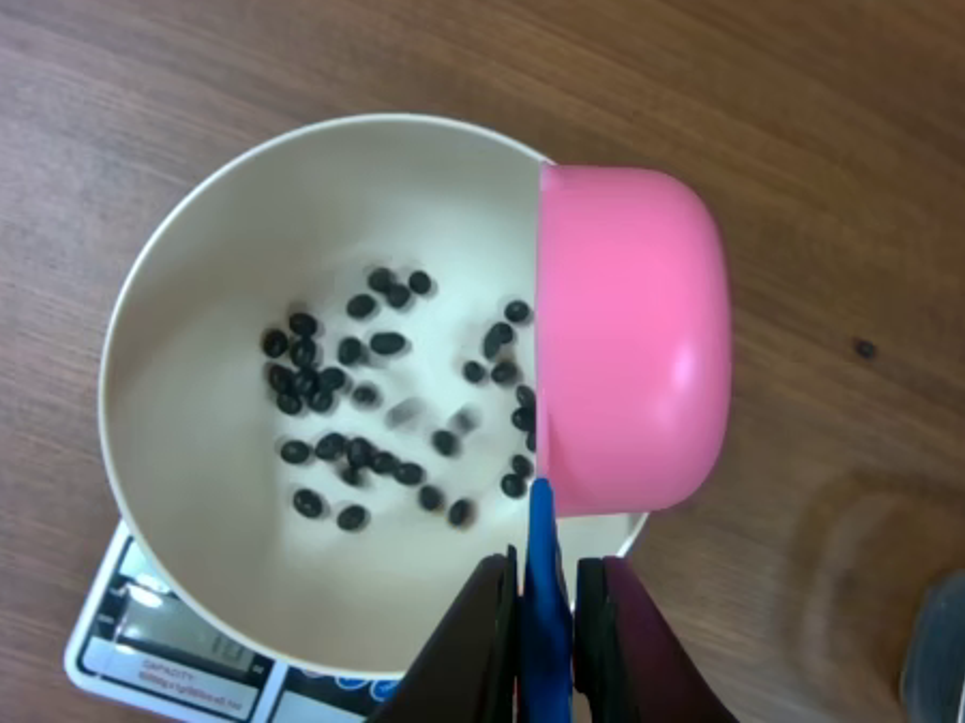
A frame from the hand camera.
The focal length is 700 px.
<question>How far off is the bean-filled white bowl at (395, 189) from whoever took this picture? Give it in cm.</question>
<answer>About 24.3 centimeters from the camera.</answer>
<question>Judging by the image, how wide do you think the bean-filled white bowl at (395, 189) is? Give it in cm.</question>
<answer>I'd say 13.8 centimeters.</answer>
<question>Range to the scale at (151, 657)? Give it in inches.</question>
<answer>Looks like 10.2 inches.</answer>
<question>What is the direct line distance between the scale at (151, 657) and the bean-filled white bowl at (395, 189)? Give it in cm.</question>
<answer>roughly 19.9 centimeters</answer>
